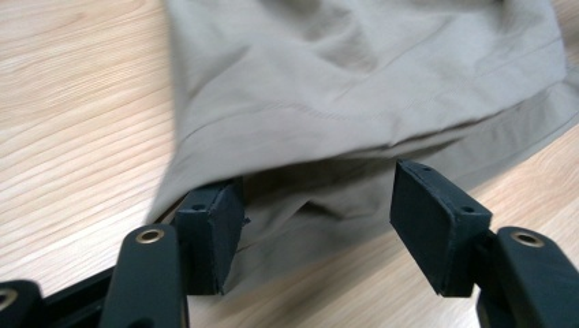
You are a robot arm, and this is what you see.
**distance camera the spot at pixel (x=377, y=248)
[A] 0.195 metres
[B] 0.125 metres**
B

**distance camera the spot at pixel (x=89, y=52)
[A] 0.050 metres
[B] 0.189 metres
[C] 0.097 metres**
B

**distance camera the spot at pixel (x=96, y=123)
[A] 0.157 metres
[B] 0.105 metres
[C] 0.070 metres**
A

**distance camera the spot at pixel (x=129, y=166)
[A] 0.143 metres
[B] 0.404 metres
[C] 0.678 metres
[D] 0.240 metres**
A

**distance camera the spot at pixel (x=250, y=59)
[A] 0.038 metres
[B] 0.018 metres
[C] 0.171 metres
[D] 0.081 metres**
C

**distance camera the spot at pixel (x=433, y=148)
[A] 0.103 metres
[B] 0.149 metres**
B

